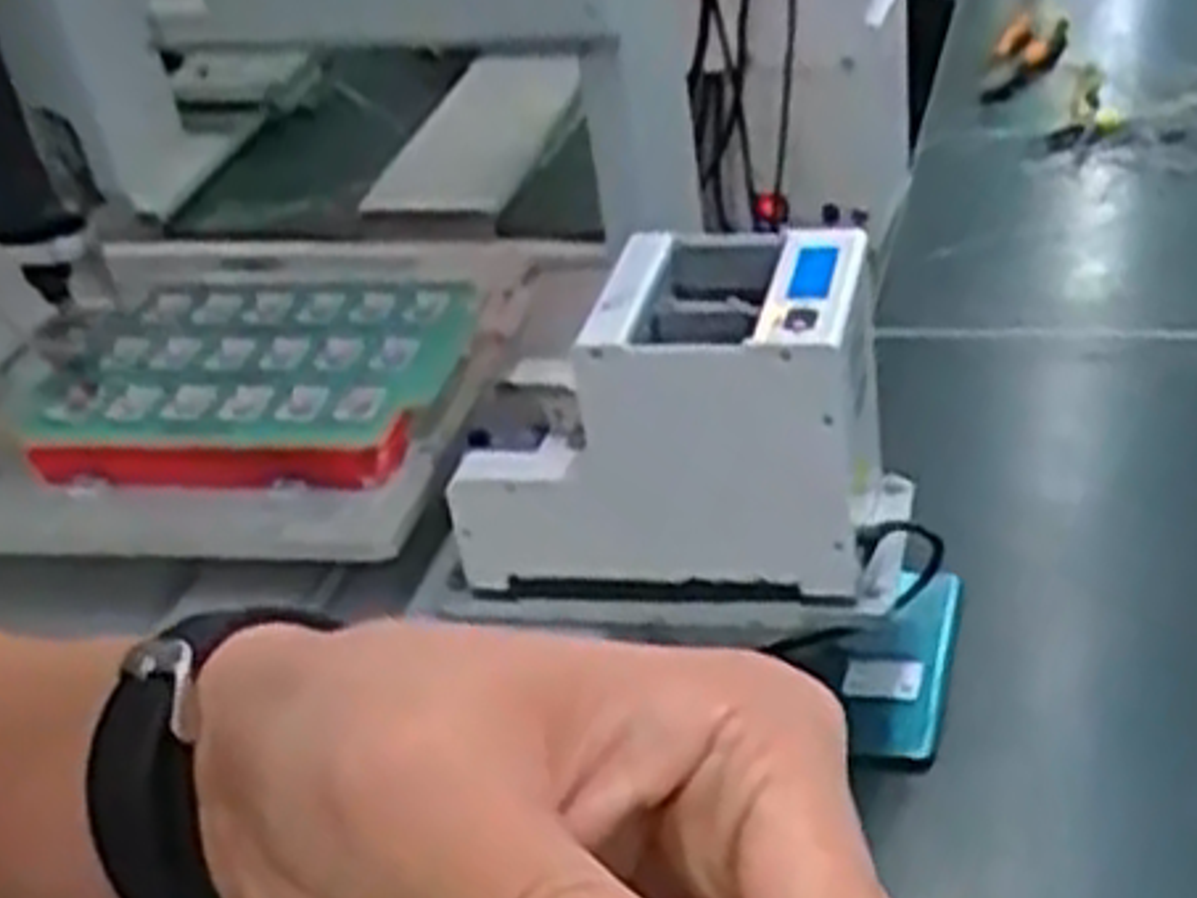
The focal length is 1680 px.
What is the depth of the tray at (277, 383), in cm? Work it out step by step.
Edges: (33, 386), (448, 383)
Actual size ≈ 22.9 cm
Size in the image = √((448 - 33)² + (386 - 383)²) = 415 px
Depth = focal length × actual size / size in the image = 1680 × 22.9 / 415 = 92.7 cm
